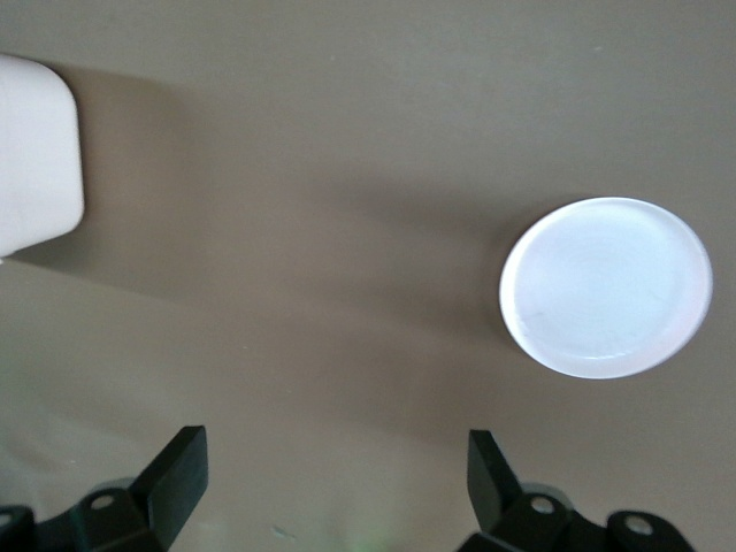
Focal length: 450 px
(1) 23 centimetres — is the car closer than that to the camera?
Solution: no car in this image
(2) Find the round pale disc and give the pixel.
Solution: (x=605, y=288)
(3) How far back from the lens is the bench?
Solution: not in view
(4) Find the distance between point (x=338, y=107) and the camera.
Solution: about 45.1 centimetres
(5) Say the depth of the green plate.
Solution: can't see any green plate
